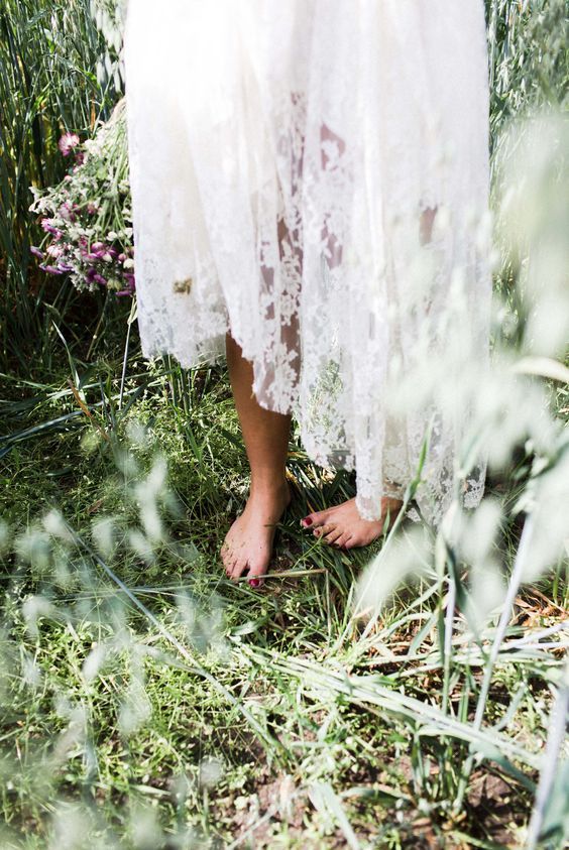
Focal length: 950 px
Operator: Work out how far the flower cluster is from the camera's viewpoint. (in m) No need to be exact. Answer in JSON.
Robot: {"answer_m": 1.4}
